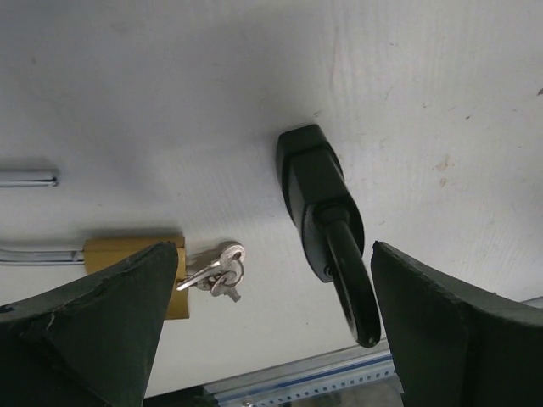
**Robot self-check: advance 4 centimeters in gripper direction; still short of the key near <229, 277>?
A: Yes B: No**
B: No

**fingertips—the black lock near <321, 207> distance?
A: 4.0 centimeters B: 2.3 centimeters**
A: 4.0 centimeters

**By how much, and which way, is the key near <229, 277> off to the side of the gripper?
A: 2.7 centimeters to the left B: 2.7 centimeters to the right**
A: 2.7 centimeters to the left

